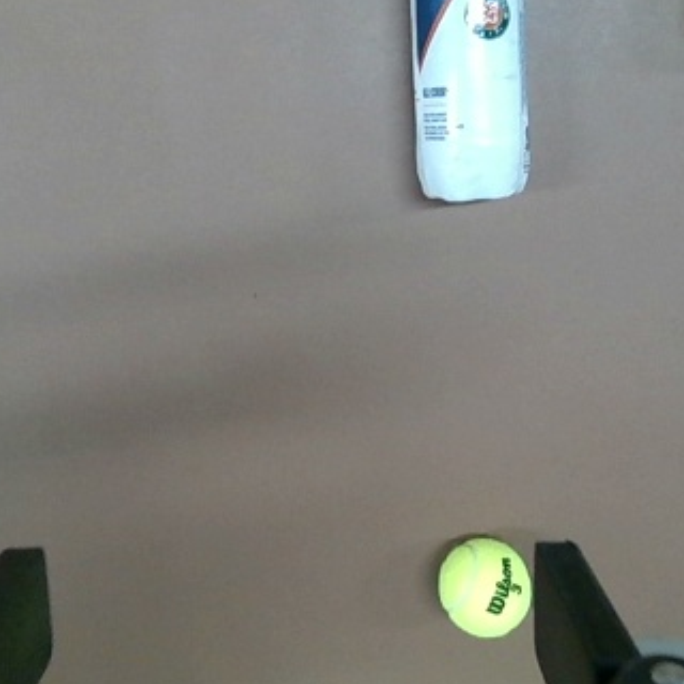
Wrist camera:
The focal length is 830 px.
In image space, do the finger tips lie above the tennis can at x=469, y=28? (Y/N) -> N.
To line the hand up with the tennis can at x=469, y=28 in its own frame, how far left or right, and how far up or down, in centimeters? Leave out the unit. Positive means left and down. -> (-8.9, -15.8)
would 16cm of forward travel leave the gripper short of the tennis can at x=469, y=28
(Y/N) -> Y.
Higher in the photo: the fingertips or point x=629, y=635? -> The fingertips.
